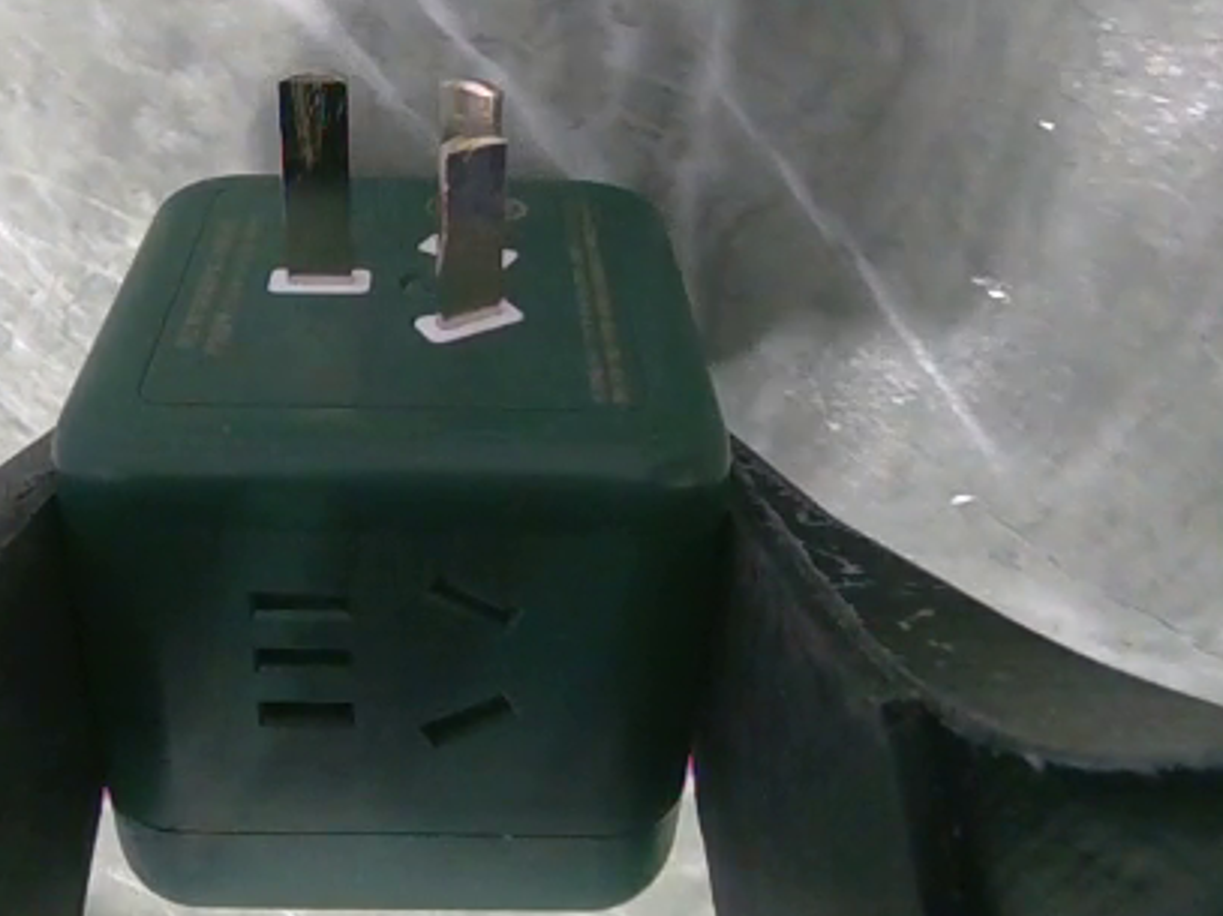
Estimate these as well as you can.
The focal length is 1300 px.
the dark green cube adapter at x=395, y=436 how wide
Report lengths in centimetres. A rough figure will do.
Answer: Roughly 5 cm.
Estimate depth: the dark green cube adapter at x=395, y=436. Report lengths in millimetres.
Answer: Roughly 107 mm from the viewpoint.
